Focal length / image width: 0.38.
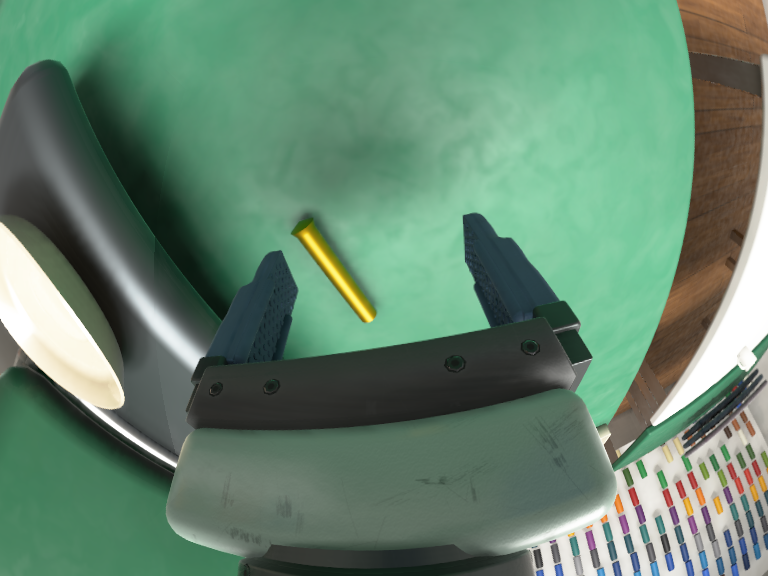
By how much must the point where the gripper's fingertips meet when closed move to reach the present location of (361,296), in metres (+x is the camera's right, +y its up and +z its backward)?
(-0.013, -0.025, -0.087)

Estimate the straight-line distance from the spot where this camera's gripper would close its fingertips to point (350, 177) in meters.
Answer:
0.073

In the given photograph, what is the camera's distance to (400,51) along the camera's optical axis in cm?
14.0

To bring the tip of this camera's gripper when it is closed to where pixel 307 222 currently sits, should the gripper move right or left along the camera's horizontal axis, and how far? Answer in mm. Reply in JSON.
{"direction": "left", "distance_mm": 48}

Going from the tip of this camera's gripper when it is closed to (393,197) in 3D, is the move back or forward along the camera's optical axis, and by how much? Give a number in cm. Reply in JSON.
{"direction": "forward", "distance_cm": 5.0}

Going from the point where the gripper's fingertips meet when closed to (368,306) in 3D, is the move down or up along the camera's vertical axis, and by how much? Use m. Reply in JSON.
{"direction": "down", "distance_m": 0.033}

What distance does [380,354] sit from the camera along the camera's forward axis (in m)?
0.067

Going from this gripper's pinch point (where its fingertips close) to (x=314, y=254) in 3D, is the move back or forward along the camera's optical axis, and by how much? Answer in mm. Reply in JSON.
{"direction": "forward", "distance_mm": 55}

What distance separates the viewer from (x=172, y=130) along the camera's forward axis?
0.510 ft

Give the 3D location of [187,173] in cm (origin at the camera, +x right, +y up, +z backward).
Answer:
(-15.0, 8.8, -17.8)

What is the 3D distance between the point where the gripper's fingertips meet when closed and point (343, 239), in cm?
7.6

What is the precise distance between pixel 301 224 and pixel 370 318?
10.0cm

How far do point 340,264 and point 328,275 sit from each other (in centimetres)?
1.2

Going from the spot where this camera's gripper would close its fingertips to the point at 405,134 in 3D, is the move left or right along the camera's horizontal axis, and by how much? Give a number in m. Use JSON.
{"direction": "right", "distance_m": 0.019}

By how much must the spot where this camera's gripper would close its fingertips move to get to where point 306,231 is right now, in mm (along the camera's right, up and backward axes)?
(-49, 21, -43)

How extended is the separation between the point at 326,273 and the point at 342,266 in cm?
1.3

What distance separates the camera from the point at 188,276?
23.4 cm

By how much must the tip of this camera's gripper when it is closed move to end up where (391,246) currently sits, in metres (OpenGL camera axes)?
(0.011, 0.014, -0.074)

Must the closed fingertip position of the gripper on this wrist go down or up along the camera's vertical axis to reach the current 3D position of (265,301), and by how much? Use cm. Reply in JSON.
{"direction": "down", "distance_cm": 2.3}

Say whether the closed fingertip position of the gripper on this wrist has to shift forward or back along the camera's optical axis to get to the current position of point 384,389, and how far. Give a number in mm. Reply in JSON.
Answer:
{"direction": "back", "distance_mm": 93}
